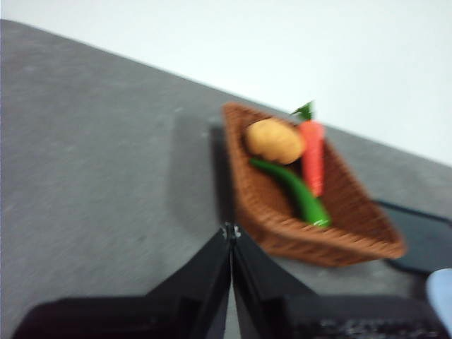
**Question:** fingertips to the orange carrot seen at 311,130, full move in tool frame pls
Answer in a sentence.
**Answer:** In the end effector's own frame, reaching the orange carrot seen at 311,130 takes a move of 0.130 meters right, 0.049 meters down and 0.392 meters forward.

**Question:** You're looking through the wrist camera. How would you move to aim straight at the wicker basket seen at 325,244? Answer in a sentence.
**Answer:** Slide 0.090 meters right and 0.101 meters down.

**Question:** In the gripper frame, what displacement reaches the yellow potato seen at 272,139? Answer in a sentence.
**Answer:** The gripper should go 0.061 meters right, 0.052 meters down and 0.347 meters forward.

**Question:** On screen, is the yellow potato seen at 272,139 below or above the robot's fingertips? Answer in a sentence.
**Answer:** The yellow potato seen at 272,139 appears above the robot's fingertips in the frame.

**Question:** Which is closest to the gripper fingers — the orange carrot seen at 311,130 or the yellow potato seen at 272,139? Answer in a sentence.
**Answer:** The answer is the yellow potato.

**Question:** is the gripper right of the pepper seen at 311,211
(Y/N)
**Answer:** N

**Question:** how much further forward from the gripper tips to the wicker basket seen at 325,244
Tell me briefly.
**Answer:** Roughly 0.146 meters ahead of the tips.

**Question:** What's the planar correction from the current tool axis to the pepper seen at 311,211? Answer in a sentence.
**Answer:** In the gripper's own frame, pointing the fingers straight at the pepper seen at 311,211 calls for a shift of 0.094 meters right and 0.105 meters down.

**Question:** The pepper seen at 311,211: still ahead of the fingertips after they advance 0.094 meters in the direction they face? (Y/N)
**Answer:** Y

